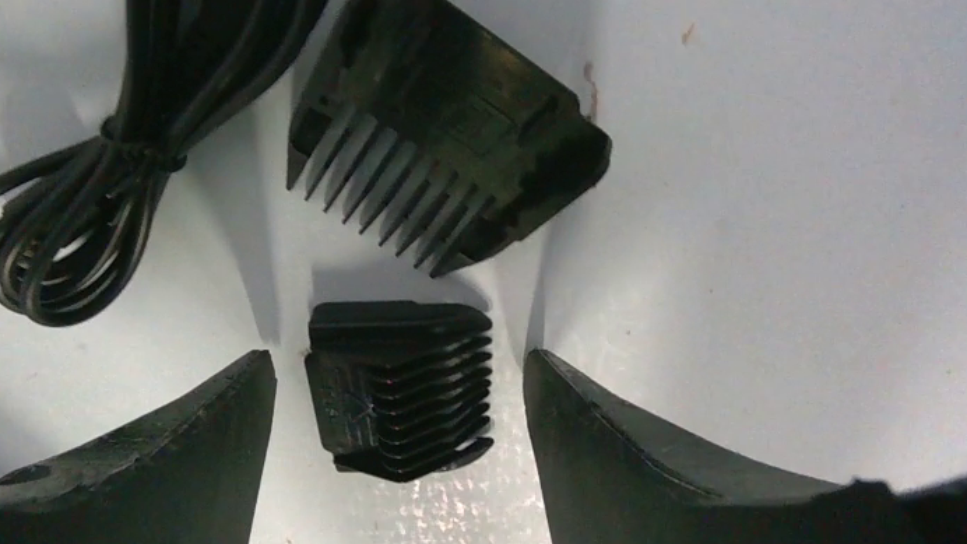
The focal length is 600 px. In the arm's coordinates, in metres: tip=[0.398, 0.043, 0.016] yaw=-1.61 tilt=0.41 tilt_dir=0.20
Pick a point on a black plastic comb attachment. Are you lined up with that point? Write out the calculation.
Black plastic comb attachment: at (397, 361)
Spot straight below the gripper: (398, 359)
Offset right in the picture ≈ 0.001 m
Offset up in the picture ≈ 0.007 m
Picture right, in the arm's axes = (cos(yaw), sin(yaw)) = (cos(-1.61), sin(-1.61)) = (-0.039, -0.999)
Picture up, in the arm's axes = (-sin(yaw), cos(yaw)) = (0.999, -0.039)
Move = offset right × picture right + offset up × picture up = 0.001 × (-0.039, -0.999) + 0.007 × (0.999, -0.039) = (0.007, -0.001) m
Target = tip + move = (0.398, 0.043) + (0.007, -0.001) = (0.405, 0.042) m
Length of the move = √(0.007² + (-0.001)²) = 0.007 m
Lined up (within 0.02 m)? 0.007 < 0.02, so yes
